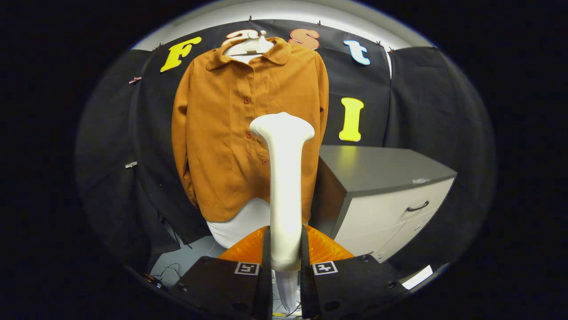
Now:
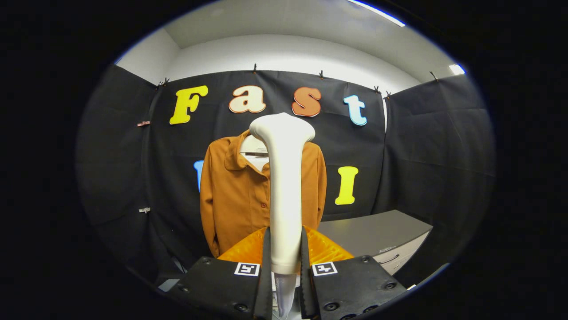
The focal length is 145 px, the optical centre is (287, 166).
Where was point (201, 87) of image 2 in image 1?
[195, 38]
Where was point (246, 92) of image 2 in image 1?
[240, 34]
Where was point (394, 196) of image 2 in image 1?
[404, 138]
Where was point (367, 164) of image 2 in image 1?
[373, 101]
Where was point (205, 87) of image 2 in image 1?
[198, 37]
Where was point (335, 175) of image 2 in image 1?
[338, 106]
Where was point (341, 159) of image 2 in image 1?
[344, 90]
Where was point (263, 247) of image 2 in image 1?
on the gripper
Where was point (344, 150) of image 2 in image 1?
[346, 82]
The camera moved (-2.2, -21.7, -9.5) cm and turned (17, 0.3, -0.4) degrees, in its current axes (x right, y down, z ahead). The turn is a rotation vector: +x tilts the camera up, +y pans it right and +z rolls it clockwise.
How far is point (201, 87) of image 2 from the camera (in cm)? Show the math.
In image 1: (195, 38)
Lens distortion: too large to triangulate
Estimated depth ≈ 73.8 cm
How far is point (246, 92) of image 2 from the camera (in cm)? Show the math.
In image 1: (240, 34)
Lens distortion: too large to triangulate
Estimated depth ≈ 80.7 cm
